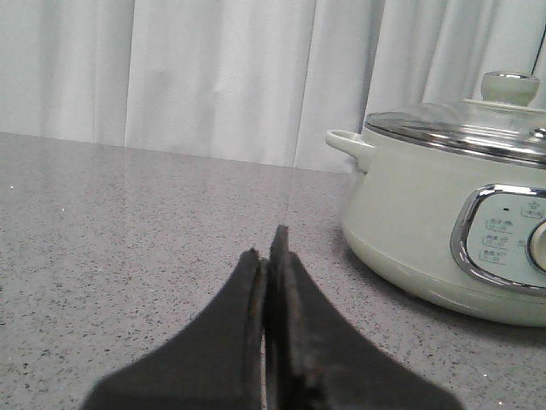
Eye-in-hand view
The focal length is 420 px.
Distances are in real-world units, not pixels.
Q: Can you estimate how far pixel (74,266) is from pixel (229,354)?
A: 12.5 inches
Q: How far is pixel (206,227) from where the picture was taken?
A: 17.9 inches
Q: Give the depth of pixel (229,354) relative to the camera.
A: 2.6 inches
Q: Taking depth into account, what's the distance between pixel (24,40) and pixel (206,227)?
A: 20.7 inches
Q: camera to pixel (24,40) distance pls
A: 28.2 inches
Q: Of pixel (366,354) and pixel (148,295), which is a longer way from the camera?
A: pixel (148,295)
Q: Along the viewing direction, how far away is pixel (74,266)?
A: 13.4 inches
